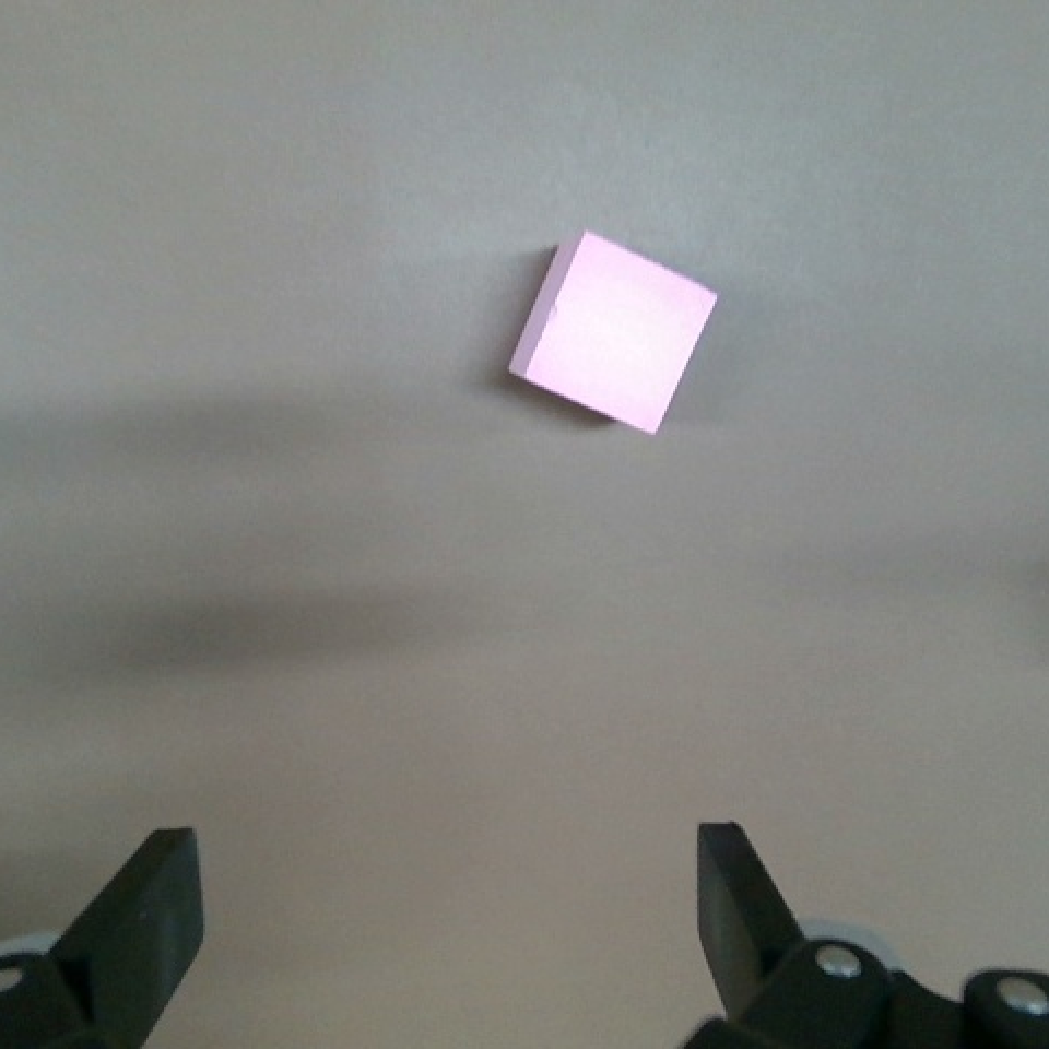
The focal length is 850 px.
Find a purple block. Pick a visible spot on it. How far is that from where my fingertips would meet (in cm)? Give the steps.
Where the fingertips would meet: pixel (452, 835), depth ≈ 16.4 cm
Purple block: pixel (617, 322), depth ≈ 33.0 cm
Ahead = object depth - fingertip depth = 33.0 - 16.4 = 16.6 cm
Right of the fingertips ≈ 5.4 cm
Down from the fingertips ≈ -14.0 cm
Distance = √(ahead² + right² + down²) = √(16.6² + 5.4² + (-14.0)²) = 22.4 cm
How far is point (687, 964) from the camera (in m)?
0.475
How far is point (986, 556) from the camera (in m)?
0.433
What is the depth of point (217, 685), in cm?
41.0
